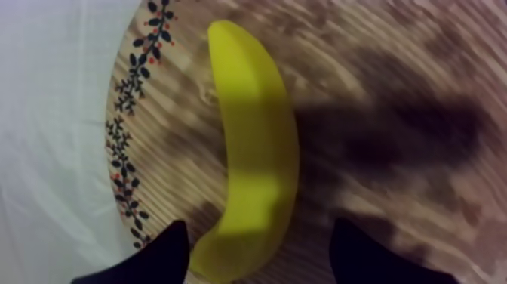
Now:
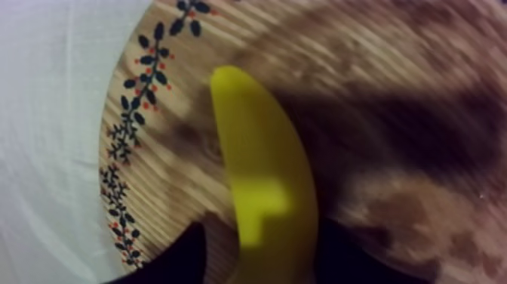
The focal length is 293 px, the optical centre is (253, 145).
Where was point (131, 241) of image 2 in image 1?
[131, 191]
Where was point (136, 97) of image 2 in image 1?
[144, 54]
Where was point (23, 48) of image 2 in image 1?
[36, 22]
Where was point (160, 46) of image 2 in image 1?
[166, 10]
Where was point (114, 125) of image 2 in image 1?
[122, 80]
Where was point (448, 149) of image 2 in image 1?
[416, 93]
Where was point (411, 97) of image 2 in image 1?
[379, 46]
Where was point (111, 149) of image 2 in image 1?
[118, 102]
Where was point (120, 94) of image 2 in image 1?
[129, 52]
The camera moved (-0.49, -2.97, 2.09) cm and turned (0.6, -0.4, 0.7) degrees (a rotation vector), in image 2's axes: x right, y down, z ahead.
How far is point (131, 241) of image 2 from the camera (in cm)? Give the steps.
In image 1: (131, 191)
Lens distortion: too large to triangulate
Estimated depth ≈ 18.8 cm
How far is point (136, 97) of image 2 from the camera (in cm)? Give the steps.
In image 1: (144, 54)
Lens distortion: too large to triangulate
Estimated depth ≈ 15.6 cm
